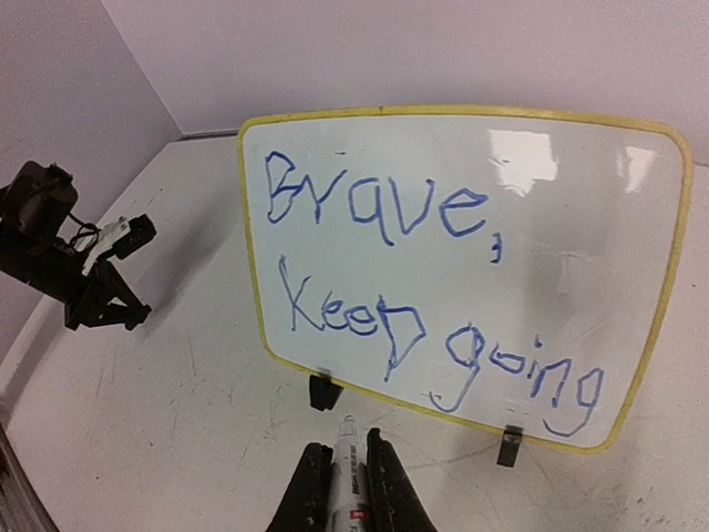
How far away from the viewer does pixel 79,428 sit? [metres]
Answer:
0.382 m
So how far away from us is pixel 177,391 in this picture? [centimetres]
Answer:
37.3 cm
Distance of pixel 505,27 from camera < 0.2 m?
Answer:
Nope
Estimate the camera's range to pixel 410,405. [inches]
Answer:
10.8 in
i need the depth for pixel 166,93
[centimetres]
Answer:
78.1 cm
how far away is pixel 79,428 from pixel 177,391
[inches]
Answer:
7.1 in
